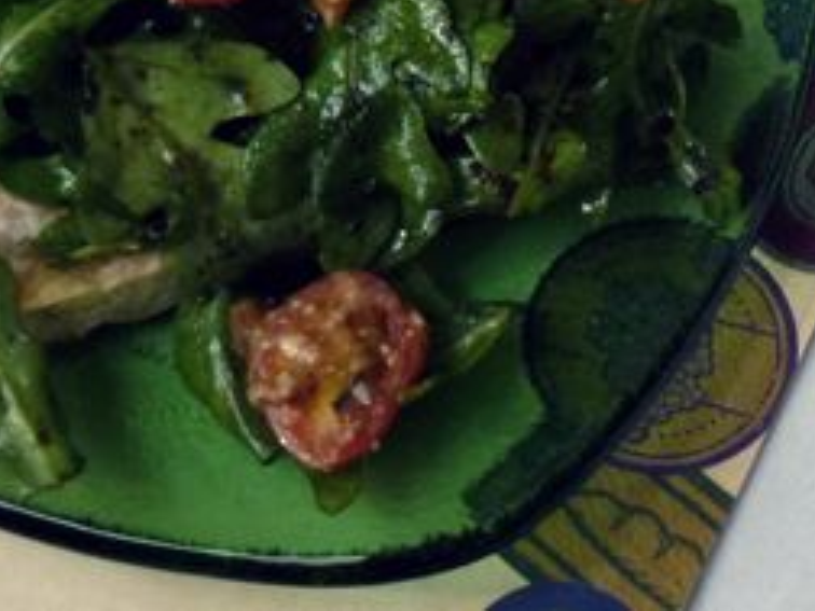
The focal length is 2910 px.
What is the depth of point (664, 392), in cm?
40.2
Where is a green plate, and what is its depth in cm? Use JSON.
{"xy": [118, 392], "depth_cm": 40.3}
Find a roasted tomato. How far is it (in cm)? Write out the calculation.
Location: (331, 363)
Edges: (289, 454), (373, 276)
Apparent size = sqrt((373 - 289)^2 + (454 - 276)^2) = 197 px
True size ≈ 2.6 cm
Depth = focal length * true size / apparent size = 2910 * 2.6 / 197 = 38.4 cm
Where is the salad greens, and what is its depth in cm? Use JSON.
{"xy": [240, 79], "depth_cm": 40.0}
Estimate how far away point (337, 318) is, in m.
0.390
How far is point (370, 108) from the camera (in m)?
0.399
